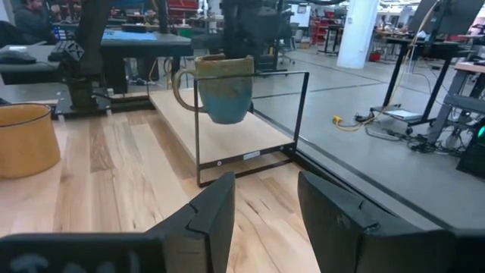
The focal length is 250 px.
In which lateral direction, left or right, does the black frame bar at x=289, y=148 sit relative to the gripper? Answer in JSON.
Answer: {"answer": "right"}
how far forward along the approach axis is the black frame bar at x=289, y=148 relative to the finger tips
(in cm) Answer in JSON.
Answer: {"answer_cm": 35.5}
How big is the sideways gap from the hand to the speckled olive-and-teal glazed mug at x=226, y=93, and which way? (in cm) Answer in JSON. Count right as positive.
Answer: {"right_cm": -4.0}
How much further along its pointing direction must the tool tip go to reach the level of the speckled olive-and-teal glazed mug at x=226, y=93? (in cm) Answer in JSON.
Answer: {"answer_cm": 32.2}
